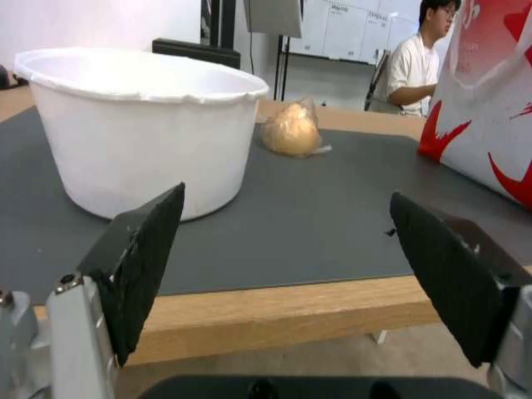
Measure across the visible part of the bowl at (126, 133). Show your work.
Real size ~ 18.8 cm
Endpoints: (45, 132), (251, 136)
Size in the image = sqrt((251 - 45)**2 + (136 - 132)**2) = 206 px
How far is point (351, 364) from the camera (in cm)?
117.2
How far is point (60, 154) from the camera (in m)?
0.240
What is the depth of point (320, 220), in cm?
33.1
